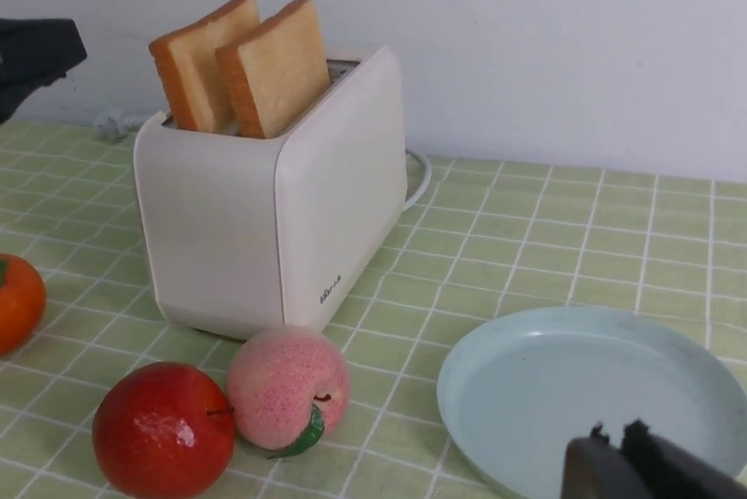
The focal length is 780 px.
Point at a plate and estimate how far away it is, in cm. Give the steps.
Position in the image: (557, 370)
Opposite edges: (449, 432), (730, 372)
Apparent span = sqrt((730 - 449)^2 + (432 - 372)^2) = 287 px
Physical span: about 18.5 cm
Distance from the camera = focal length * physical span / apparent span = 780 * 18.5 / 287 = 50.3 cm
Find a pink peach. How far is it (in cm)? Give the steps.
Position in the image: (288, 367)
Opposite edges: (230, 402), (347, 368)
Apparent span = sqrt((347 - 230)^2 + (402 - 368)^2) = 122 px
Physical span: about 7.5 cm
Distance from the camera = focal length * physical span / apparent span = 780 * 7.5 / 122 = 48.0 cm
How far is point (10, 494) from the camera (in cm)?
50.0
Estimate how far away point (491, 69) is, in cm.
74.9
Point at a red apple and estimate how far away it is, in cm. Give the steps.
Position in the image: (162, 424)
Opposite edges: (91, 431), (234, 431)
Apparent span = 234 - 91 = 143 px
Physical span: about 8.2 cm
Distance from the camera = focal length * physical span / apparent span = 780 * 8.2 / 143 = 44.7 cm
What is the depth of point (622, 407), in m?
0.50
